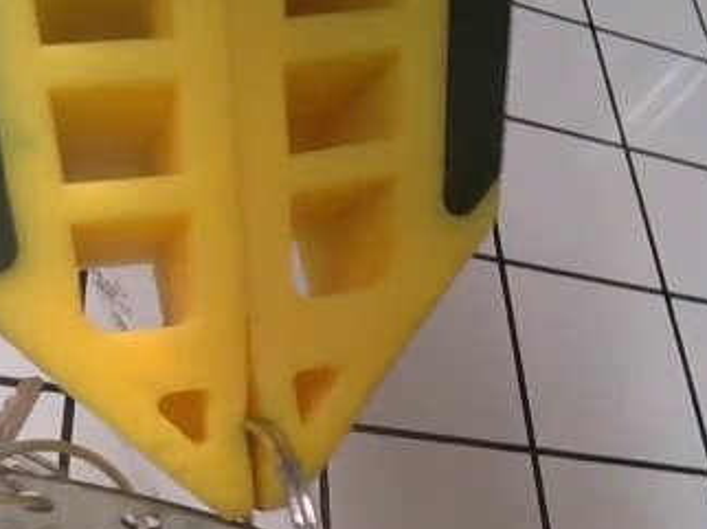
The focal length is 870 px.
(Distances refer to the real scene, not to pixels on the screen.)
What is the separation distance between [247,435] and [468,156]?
33 millimetres

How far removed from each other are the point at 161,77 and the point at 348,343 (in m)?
0.030

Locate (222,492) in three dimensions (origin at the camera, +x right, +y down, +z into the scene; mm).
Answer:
(-13, 22, 82)

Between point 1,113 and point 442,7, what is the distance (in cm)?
3.8

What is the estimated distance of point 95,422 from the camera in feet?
0.999

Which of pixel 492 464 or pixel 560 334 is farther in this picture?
pixel 560 334

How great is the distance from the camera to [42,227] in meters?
0.070

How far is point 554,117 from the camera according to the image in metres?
0.521

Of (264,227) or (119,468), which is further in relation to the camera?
(119,468)

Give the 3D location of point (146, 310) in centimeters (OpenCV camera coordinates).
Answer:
(-8.3, 1.8, 33.9)

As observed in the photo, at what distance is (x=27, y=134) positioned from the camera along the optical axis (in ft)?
0.224

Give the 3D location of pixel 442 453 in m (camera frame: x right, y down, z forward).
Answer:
(0.037, 0.079, 0.362)

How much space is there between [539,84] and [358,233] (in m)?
0.465

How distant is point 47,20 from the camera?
0.074 m

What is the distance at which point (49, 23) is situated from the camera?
0.075 meters

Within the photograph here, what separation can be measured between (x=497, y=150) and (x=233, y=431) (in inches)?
1.42

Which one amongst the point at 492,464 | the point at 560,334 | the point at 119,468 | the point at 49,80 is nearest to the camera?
the point at 49,80

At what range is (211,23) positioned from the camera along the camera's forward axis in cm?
7.2

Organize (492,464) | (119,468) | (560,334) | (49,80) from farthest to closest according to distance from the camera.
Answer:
(560,334) > (492,464) > (119,468) > (49,80)

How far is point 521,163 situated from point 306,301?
42.0cm

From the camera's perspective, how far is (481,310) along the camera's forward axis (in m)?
0.416

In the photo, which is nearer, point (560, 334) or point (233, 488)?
point (233, 488)

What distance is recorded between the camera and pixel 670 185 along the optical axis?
0.531m
